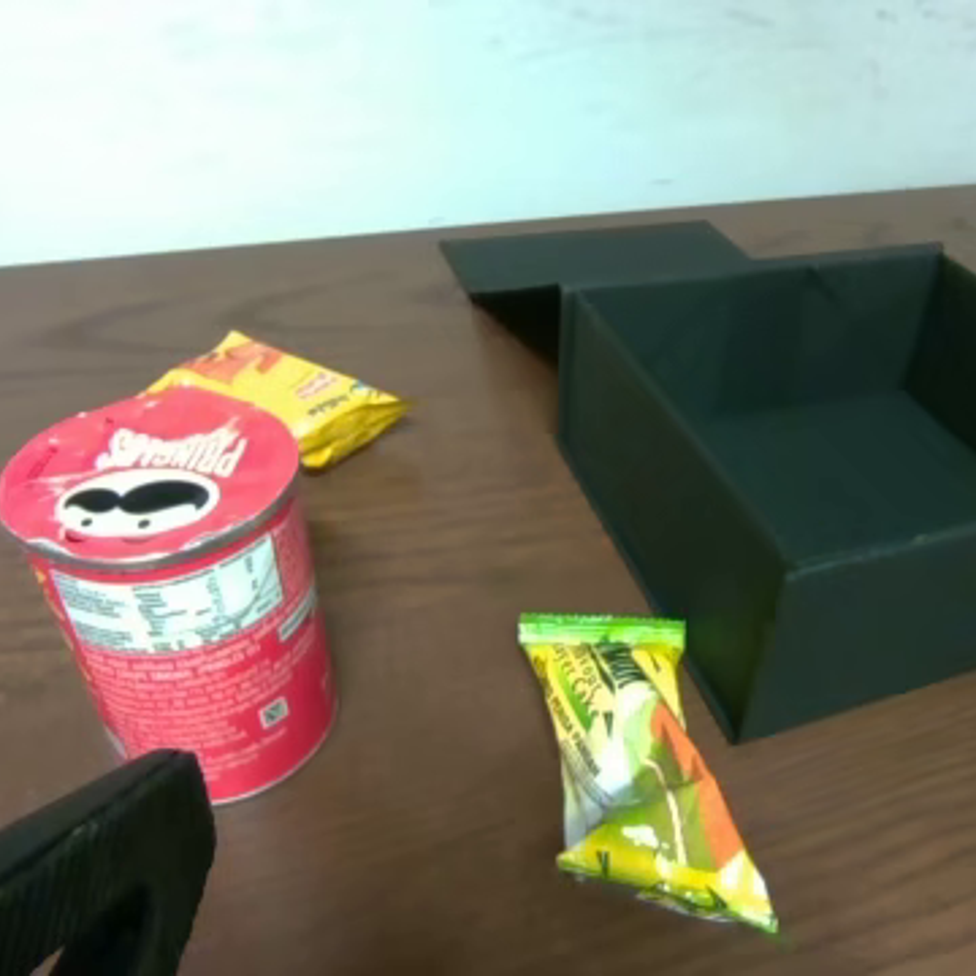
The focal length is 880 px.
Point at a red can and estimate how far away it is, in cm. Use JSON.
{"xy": [147, 502], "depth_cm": 21.7}
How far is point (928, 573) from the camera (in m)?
0.269
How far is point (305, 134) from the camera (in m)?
0.561
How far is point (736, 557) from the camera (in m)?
0.270
